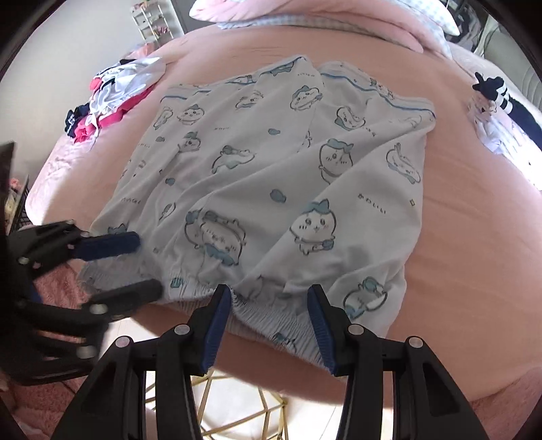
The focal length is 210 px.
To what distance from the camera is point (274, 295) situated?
0.392 feet

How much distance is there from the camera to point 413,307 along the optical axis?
12.3cm

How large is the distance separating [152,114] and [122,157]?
0.10 meters

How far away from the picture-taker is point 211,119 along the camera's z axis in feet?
0.75

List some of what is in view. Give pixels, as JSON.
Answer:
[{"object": "pale blue garment", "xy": [271, 169]}, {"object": "pink bed", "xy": [474, 220]}]

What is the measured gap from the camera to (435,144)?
6.95 inches

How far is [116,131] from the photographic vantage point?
0.29 m

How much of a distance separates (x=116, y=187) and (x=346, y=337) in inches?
11.68

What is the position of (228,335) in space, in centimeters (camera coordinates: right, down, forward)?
(-3.1, 7.4, 13.8)

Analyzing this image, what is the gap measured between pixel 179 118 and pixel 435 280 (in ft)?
1.16

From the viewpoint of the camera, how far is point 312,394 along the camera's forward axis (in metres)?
0.11

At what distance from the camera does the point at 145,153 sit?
0.757ft

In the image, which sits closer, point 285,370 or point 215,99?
point 285,370

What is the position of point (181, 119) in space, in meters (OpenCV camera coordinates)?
(-0.127, -0.164, 0.248)

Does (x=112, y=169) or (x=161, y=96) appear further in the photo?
(x=161, y=96)

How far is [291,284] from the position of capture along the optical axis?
0.12 m

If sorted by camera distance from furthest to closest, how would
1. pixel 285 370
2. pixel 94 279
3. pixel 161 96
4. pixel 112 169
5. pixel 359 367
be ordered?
pixel 161 96 > pixel 112 169 > pixel 94 279 > pixel 285 370 > pixel 359 367

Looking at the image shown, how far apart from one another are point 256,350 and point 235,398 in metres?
0.55
